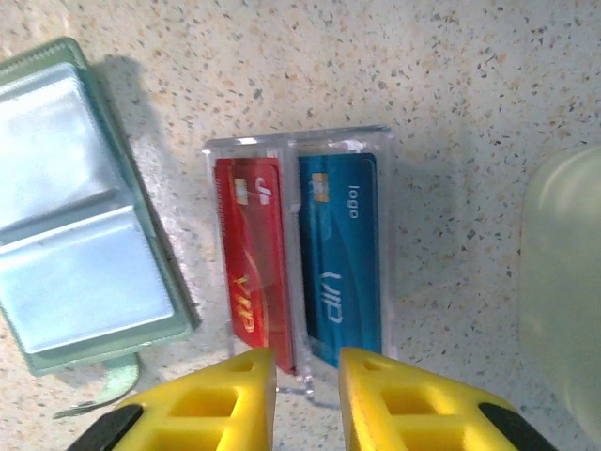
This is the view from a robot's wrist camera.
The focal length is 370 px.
[request] Figure out whether the red card located at (253, 254) lies left or right of the hand.
A: right
B: left
[reply] B: left
[request] What's the fingertip-to-target distance if the target is the blue card located at (343, 254)?
A: 3.4 inches
B: 0.7 inches
C: 1.2 inches
D: 2.0 inches
[reply] D: 2.0 inches
